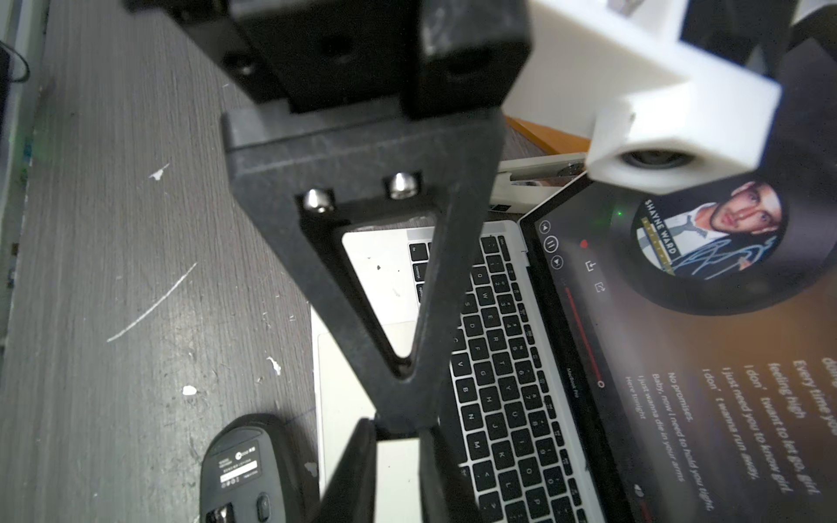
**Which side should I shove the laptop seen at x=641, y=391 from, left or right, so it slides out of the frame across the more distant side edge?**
Right

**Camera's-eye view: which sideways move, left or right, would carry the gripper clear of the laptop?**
Left

